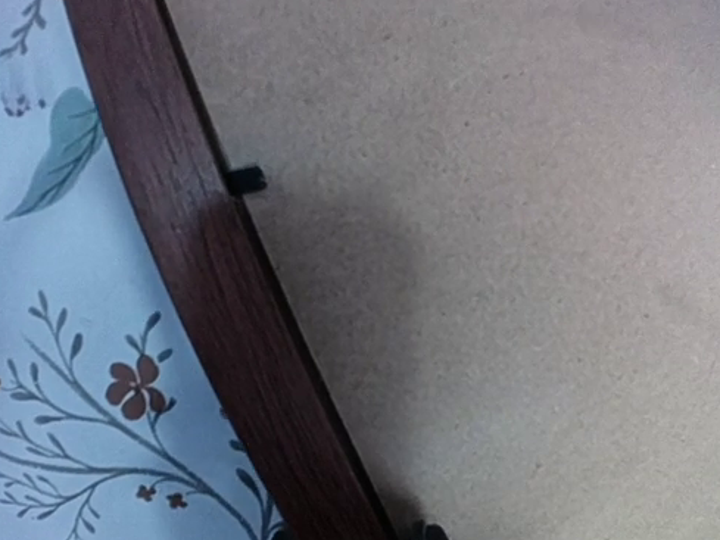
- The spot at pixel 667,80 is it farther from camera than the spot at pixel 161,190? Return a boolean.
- True
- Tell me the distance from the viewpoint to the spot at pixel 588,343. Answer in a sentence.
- From where the picture was taken, the spot at pixel 588,343 is about 98mm away.
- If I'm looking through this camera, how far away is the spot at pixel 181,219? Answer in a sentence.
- From the lens, the spot at pixel 181,219 is about 76mm away.
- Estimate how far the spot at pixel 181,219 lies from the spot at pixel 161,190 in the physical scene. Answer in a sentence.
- The actual distance between the spot at pixel 161,190 and the spot at pixel 181,219 is close to 6mm.
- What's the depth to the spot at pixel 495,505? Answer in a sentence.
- The spot at pixel 495,505 sits 97mm from the camera.
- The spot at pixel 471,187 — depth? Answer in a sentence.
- The camera depth at the spot at pixel 471,187 is 92mm.
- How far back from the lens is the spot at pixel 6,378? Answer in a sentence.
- The camera sees the spot at pixel 6,378 at a depth of 82mm.
